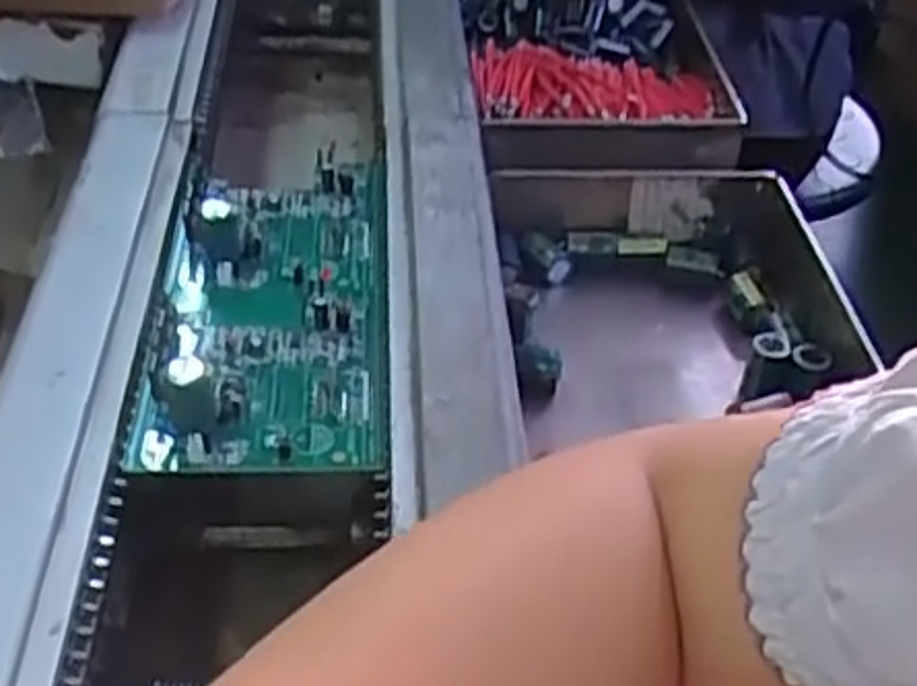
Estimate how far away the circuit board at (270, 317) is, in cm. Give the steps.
Endpoints: (326, 160), (326, 471)
Real size ~ 13.1 cm
Size in pixels = 471 - 160 = 311 px
Focal length ~ 1180 px
Distance from the camera = focal length * real size / size in pixels = 1180 * 13.1 / 311 = 49.7 cm
